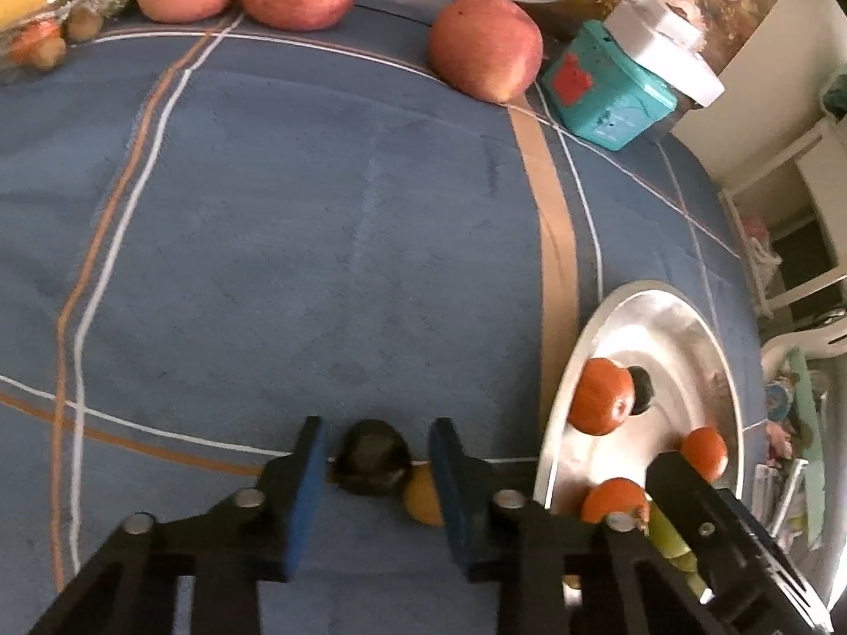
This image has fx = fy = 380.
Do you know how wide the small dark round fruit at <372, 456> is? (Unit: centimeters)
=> 2.6 cm
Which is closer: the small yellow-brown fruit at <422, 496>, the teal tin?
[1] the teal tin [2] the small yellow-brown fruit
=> 2
